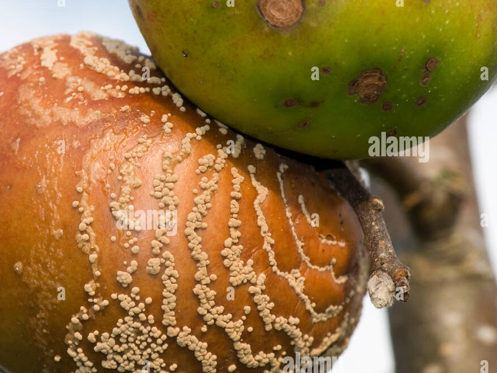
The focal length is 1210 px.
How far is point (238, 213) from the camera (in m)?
0.19
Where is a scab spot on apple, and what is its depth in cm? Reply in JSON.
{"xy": [281, 8], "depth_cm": 17.8}
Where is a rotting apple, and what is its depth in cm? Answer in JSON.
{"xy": [132, 245], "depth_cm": 19.1}
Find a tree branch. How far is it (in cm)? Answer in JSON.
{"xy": [374, 239], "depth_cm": 19.1}
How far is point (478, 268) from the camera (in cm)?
30.7
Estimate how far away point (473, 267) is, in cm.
30.7
